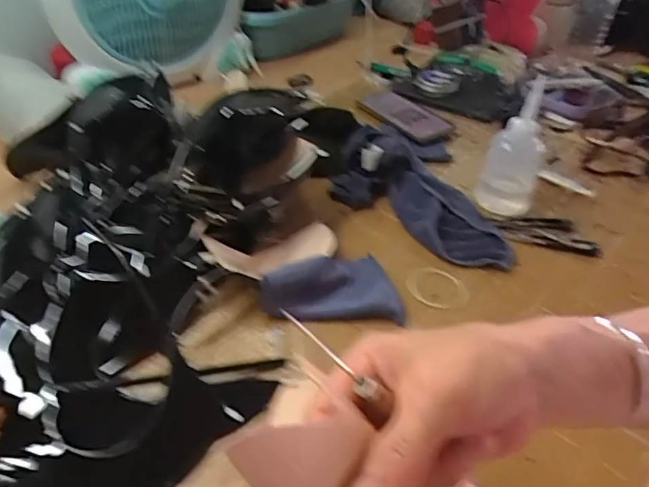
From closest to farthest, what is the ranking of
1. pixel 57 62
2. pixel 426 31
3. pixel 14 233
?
pixel 14 233
pixel 57 62
pixel 426 31

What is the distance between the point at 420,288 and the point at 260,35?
0.64 m

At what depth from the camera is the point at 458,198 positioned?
0.67 meters

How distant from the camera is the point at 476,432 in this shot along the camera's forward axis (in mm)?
232

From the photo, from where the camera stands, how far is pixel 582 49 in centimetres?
99.8

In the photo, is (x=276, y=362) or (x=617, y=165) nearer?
(x=276, y=362)

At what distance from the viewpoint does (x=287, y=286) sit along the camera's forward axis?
20.44 inches

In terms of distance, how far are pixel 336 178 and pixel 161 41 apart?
0.41 m

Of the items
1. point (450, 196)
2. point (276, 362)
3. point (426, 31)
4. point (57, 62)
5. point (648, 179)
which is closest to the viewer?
point (276, 362)

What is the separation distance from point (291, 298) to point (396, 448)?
306mm

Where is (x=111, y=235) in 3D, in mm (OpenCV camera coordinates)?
(-224, -9, 511)

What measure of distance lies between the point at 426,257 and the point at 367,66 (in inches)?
23.45

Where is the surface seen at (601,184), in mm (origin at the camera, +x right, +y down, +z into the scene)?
(371, -84, 720)

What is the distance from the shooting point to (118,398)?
0.43 metres

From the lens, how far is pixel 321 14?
1003 mm

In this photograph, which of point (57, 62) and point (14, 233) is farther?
point (57, 62)

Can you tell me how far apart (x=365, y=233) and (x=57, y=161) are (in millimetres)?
427

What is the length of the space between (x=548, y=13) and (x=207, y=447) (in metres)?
1.10

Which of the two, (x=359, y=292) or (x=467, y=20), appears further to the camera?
(x=467, y=20)

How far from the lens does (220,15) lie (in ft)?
2.84

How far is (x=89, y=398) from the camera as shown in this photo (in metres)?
0.42

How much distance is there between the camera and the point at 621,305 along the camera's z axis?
0.58 metres

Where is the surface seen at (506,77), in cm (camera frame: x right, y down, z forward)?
(32.0, -29.7, 90.4)
